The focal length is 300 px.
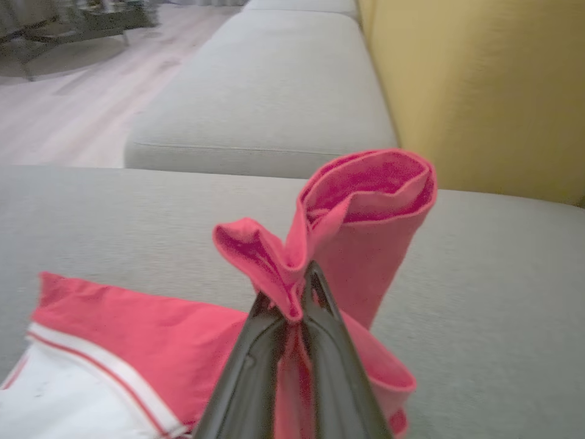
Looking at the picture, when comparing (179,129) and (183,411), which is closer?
(183,411)

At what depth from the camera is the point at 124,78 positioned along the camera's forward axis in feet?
5.337

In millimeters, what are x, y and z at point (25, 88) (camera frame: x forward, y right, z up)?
(1570, -1443, 711)

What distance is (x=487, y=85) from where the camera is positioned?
0.381 m

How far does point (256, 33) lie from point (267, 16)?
0.246 metres

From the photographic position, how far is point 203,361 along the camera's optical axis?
212 mm

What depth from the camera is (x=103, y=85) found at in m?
1.567

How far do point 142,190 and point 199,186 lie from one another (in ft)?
0.238

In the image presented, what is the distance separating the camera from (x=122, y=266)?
11.78 inches

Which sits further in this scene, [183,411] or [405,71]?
[405,71]

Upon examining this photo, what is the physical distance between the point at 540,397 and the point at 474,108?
1.117ft

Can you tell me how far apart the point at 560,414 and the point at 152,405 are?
28.8 cm

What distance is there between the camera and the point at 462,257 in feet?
1.046

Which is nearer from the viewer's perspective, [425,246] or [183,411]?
[183,411]

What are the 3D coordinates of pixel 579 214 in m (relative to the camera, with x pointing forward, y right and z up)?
(0.391, 0.375, 0.006)

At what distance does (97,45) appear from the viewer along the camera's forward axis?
205.5cm

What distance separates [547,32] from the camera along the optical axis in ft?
1.069

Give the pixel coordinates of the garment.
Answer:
(143, 317)
